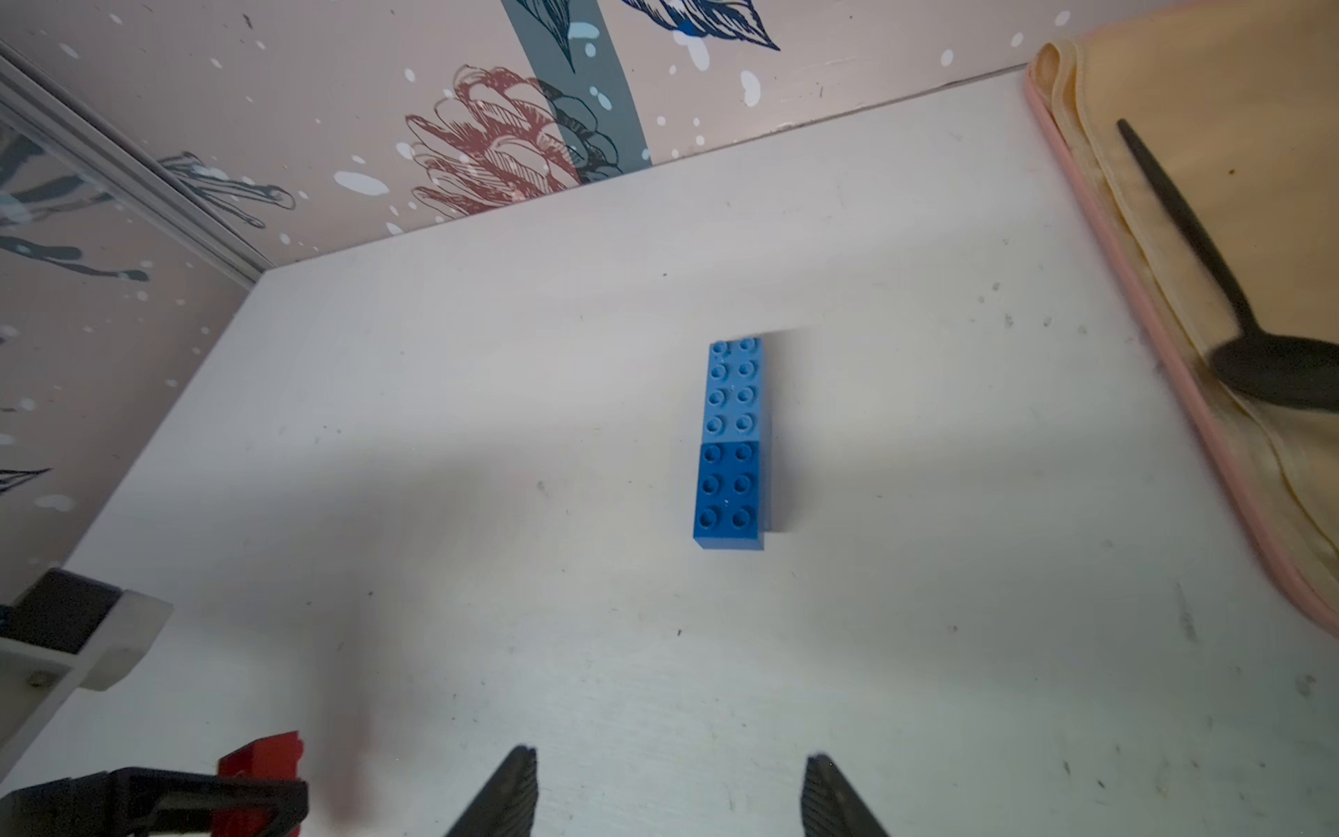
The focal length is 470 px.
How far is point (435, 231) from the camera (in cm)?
45.1
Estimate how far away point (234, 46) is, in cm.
41.8
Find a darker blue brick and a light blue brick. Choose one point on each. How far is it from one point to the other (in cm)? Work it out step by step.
Darker blue brick: pixel (731, 492), depth ≈ 21.9 cm
Light blue brick: pixel (736, 388), depth ≈ 23.6 cm
Gap across the image ≈ 4.7 cm
Depth gap = 23.6 − 21.9 = 1.7 cm
Straight-line distance = √(gap across the image² + depth gap²) = √(4.7² + 1.7²) = 5.0 cm
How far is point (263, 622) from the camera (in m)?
0.34
